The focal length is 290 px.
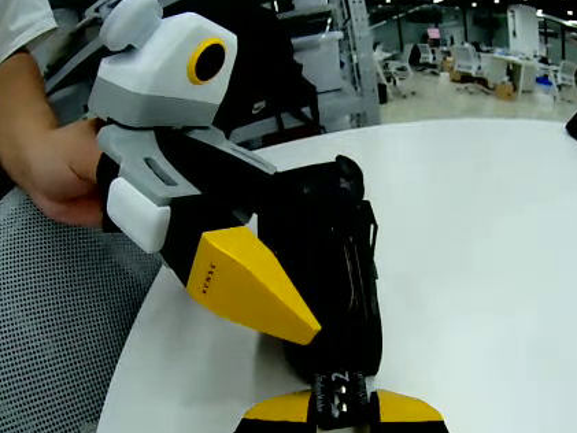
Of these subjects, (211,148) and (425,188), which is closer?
(211,148)

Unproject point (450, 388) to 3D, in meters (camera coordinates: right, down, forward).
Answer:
(0.075, 0.083, 0.106)

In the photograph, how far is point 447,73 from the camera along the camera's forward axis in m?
4.019

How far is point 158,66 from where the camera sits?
0.361ft

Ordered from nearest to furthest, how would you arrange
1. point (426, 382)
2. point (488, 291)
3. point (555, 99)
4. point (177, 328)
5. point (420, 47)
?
point (426, 382)
point (488, 291)
point (177, 328)
point (555, 99)
point (420, 47)

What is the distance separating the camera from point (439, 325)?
0.138 meters

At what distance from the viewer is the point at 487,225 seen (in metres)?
0.194

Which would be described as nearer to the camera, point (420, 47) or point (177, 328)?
point (177, 328)

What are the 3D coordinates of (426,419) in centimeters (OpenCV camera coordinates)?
(4.2, 6.6, 6.9)

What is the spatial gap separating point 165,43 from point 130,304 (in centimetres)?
23.8

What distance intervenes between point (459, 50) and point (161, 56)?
206.58 inches

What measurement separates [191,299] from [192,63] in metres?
0.172

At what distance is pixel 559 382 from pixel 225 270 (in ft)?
0.556

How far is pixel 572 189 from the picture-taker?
0.193 metres

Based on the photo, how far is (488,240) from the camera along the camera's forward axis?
0.588 ft

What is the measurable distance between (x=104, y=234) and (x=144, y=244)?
0.199 metres

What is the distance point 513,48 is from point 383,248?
19.449 ft

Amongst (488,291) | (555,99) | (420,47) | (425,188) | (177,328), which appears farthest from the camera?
(420,47)

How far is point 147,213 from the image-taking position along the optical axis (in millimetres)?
104

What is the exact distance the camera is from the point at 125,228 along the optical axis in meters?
0.109

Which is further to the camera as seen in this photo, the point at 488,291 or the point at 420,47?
the point at 420,47

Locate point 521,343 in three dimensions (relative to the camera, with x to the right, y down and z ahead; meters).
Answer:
(0.123, 0.067, 0.107)

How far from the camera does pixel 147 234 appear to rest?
0.350ft
